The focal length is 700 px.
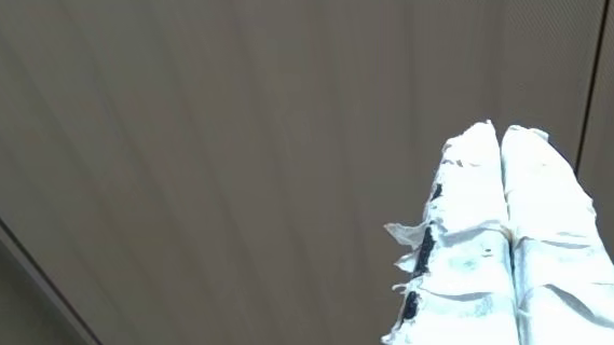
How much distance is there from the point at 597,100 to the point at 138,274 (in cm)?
40.2

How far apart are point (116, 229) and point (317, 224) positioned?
6.28 inches

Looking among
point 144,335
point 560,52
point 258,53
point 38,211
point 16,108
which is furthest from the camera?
point 144,335

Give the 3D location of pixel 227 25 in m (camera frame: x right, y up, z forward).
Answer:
(-0.040, 0.078, 0.395)

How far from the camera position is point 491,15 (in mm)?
350

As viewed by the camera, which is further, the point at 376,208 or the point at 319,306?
the point at 319,306

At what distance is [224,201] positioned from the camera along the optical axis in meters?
0.515

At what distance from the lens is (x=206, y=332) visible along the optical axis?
2.223 ft

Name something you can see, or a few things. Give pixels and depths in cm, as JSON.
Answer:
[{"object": "ribbed doors", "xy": [288, 67], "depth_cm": 40.7}]

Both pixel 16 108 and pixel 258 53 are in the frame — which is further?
pixel 16 108

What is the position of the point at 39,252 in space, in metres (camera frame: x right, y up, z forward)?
(-0.213, -0.067, 0.622)

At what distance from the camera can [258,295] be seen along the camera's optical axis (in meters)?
0.607

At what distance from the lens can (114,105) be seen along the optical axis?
463 millimetres

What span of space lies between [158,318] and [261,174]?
252mm

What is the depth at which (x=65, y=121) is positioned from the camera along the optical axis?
48.4 centimetres

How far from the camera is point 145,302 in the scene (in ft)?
2.144

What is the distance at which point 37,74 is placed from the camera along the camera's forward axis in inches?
17.97

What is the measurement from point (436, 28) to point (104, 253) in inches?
14.03
